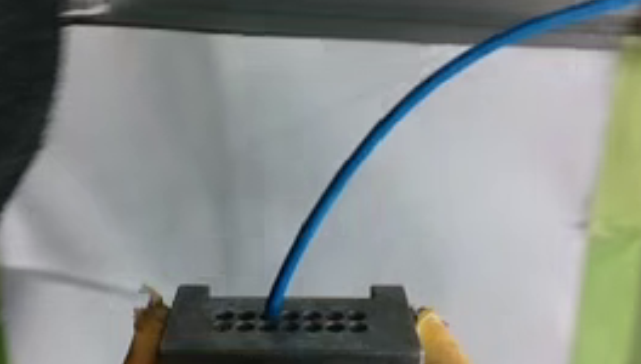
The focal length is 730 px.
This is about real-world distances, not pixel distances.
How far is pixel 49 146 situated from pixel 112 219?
60mm

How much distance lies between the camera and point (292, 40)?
15.50 inches

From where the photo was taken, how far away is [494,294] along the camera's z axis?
1.302 feet

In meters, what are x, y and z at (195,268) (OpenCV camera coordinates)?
(-0.079, 0.054, 0.456)

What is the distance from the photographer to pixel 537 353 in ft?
1.30

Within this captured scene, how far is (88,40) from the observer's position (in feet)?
1.41

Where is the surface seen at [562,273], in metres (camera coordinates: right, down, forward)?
(0.124, 0.047, 0.383)

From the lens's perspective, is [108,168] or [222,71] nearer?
[222,71]

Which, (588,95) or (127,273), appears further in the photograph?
(127,273)

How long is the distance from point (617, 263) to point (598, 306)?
26 mm

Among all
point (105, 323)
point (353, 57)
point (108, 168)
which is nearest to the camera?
point (353, 57)

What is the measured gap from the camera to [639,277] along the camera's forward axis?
0.37 meters

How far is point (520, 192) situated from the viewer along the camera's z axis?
1.245ft

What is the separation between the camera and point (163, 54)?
41.8cm

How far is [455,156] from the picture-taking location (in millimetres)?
385

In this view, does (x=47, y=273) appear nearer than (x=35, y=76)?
No

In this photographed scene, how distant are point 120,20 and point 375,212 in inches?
7.18

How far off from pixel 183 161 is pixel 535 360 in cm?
23.0

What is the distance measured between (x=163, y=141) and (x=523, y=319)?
22.8cm

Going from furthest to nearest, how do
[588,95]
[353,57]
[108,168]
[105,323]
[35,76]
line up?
[105,323]
[108,168]
[35,76]
[353,57]
[588,95]

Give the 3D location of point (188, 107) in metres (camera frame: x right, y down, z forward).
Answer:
(-0.077, -0.043, 0.423)

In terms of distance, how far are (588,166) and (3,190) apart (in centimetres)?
33.8

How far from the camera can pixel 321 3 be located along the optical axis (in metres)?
0.39
